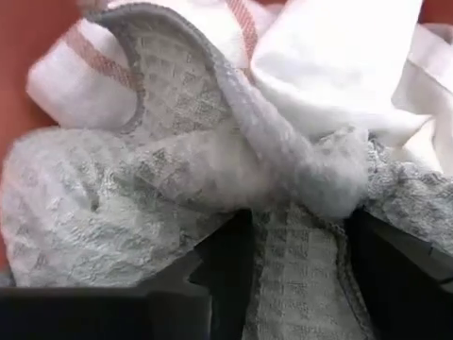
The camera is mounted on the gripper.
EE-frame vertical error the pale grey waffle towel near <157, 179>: 21 millimetres up
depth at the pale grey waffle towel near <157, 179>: 91 millimetres
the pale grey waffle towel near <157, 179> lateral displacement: 45 millimetres to the left
